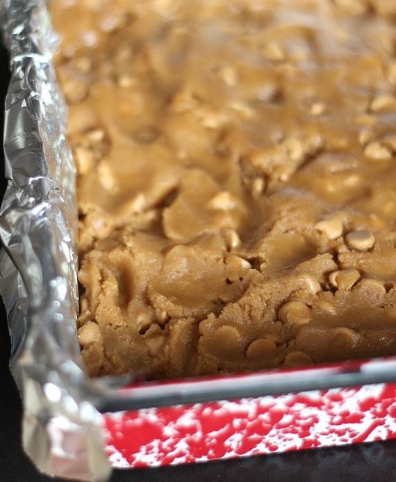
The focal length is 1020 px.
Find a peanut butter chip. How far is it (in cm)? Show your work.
Position in the image: (294, 313)
Endpoints: (278, 313), (310, 314)
Size in pixels = √((310 − 278)² + (314 − 313)²) = 32 px
Physical size ≈ 1.0 cm
Distance = focal length × physical size / size in pixels = 1020 × 1.0 / 32 = 31.9 cm
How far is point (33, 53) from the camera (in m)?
0.38
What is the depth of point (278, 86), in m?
0.40
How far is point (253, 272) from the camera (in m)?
0.33
